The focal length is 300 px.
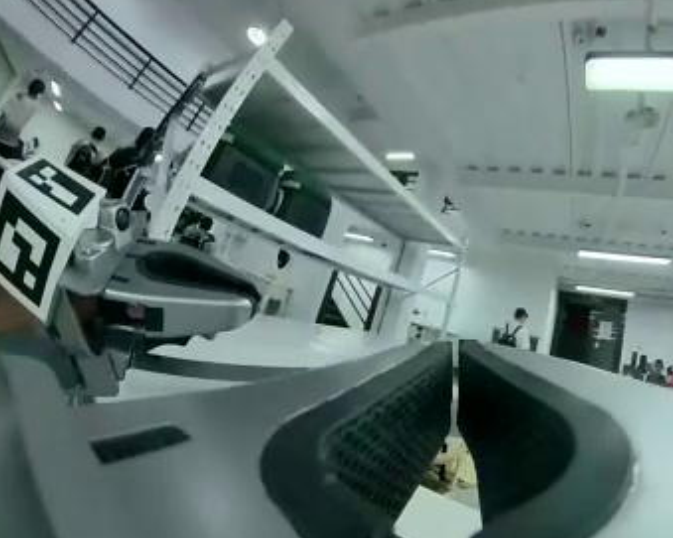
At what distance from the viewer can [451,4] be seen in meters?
1.111

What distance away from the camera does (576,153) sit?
1.846m

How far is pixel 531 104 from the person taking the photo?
1.603m

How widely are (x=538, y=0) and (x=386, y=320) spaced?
8.089ft

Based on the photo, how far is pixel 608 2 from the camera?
55.3 cm

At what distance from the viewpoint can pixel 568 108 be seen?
1.440 metres

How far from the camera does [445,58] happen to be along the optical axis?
160.3 cm

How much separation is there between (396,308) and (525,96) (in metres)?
1.981

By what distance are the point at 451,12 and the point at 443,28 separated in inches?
3.82

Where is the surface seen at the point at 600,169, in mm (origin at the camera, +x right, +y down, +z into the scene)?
(2326, -812, 1876)

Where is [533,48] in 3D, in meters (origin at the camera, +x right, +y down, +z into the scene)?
(1.061, -1.273, 1.161)

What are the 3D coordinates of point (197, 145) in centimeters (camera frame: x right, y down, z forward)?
(-38.7, -30.2, 78.5)

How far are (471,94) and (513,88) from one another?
34.9 cm

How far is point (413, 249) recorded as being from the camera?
2565 mm

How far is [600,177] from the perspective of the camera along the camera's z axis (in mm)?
1950

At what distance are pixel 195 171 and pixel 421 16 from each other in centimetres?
142.1

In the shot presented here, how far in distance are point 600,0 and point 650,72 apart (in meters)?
0.408

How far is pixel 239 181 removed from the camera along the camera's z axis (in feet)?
3.389
